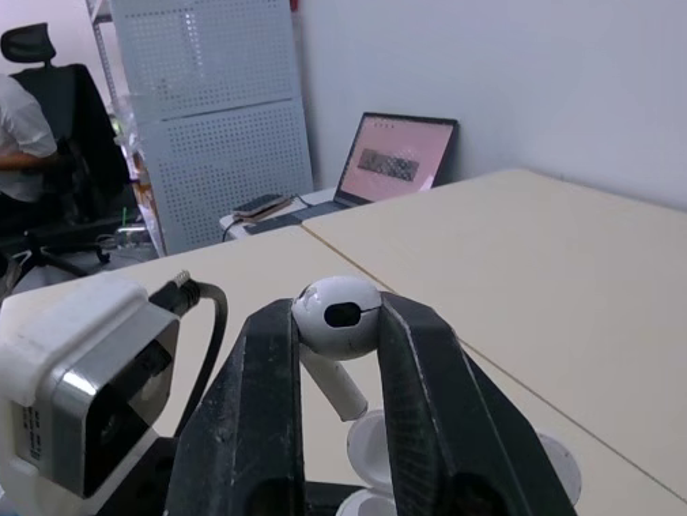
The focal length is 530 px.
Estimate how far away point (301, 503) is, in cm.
6.1
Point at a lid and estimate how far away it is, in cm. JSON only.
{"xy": [366, 436], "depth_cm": 12.6}
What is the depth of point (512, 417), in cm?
6.7
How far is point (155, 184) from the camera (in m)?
1.375
